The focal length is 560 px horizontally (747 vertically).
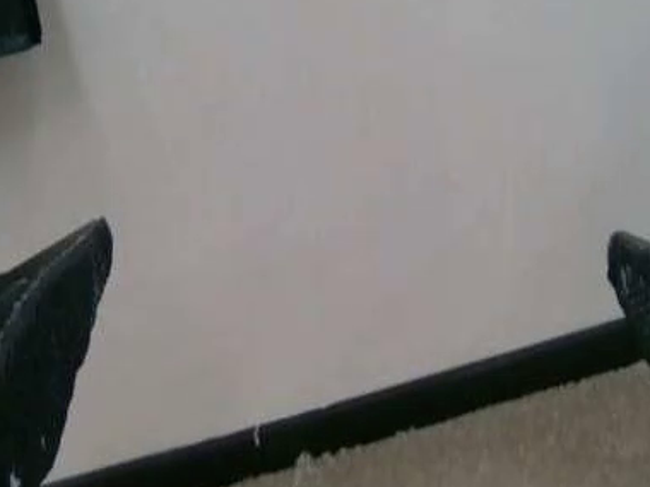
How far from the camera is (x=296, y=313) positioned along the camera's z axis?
1.856ft

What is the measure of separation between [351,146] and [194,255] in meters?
0.165

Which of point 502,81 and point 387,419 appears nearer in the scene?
point 502,81

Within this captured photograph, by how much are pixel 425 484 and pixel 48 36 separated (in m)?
0.490

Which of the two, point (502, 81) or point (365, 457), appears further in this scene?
point (365, 457)

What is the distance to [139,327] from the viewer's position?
53.7cm

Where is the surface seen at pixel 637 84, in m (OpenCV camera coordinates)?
(0.292, -0.112, 0.534)

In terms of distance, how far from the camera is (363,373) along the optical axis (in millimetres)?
616

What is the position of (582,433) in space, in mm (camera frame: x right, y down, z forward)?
(281, 156, 628)

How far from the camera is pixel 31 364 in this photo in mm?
82

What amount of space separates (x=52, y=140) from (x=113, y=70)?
7.2cm

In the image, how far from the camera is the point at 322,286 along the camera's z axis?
0.557m

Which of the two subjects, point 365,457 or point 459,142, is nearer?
point 459,142

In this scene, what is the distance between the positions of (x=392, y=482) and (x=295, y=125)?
32.0 cm

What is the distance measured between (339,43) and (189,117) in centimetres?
13.4

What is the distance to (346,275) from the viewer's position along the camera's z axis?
1.832 ft

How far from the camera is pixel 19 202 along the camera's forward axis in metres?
0.462

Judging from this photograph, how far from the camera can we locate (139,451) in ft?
1.981

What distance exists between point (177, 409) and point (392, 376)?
0.238 m

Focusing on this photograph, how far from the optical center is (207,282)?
0.530 metres

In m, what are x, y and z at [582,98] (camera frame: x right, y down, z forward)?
(0.239, -0.102, 0.527)
